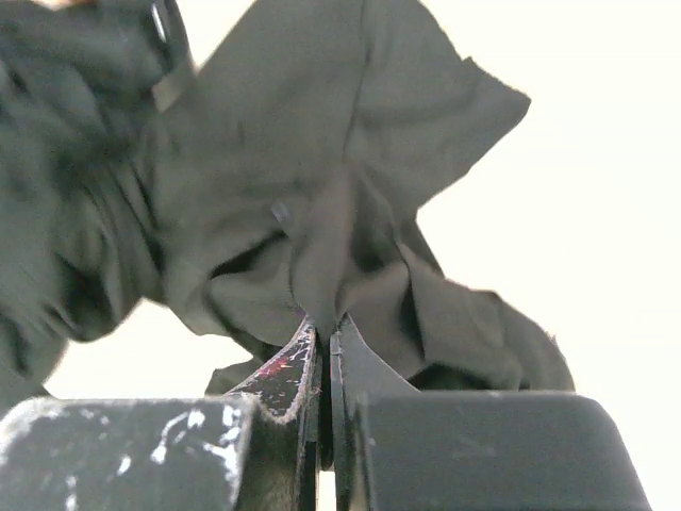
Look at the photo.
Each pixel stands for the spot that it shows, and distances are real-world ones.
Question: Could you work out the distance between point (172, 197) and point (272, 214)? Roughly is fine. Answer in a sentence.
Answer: A straight line from point (172, 197) to point (272, 214) would be 9 centimetres long.

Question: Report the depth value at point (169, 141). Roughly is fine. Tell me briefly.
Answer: The camera depth at point (169, 141) is 39 centimetres.

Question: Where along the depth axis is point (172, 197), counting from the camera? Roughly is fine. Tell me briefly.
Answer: The camera is separated from point (172, 197) by 38 centimetres.

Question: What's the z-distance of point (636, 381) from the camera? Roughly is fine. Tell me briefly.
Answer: Point (636, 381) has a depth from the camera of 39 centimetres.

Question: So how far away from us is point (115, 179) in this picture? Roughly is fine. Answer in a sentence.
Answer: Relative to the camera, point (115, 179) sits at a depth of 36 centimetres.

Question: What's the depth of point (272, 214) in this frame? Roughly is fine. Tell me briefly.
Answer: Along the camera's viewing axis, point (272, 214) is 38 centimetres out.

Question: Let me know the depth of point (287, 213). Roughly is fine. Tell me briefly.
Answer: The distance from the camera to point (287, 213) is 37 centimetres.

